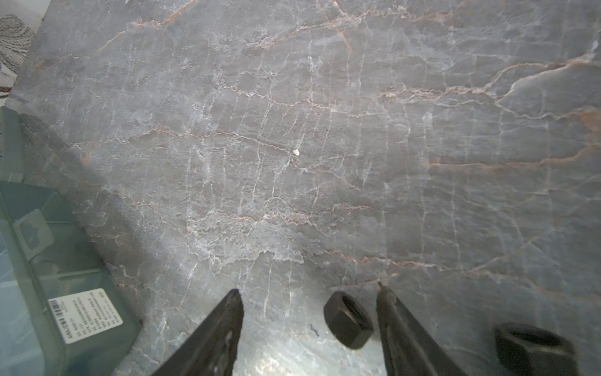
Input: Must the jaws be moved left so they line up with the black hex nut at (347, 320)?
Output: no
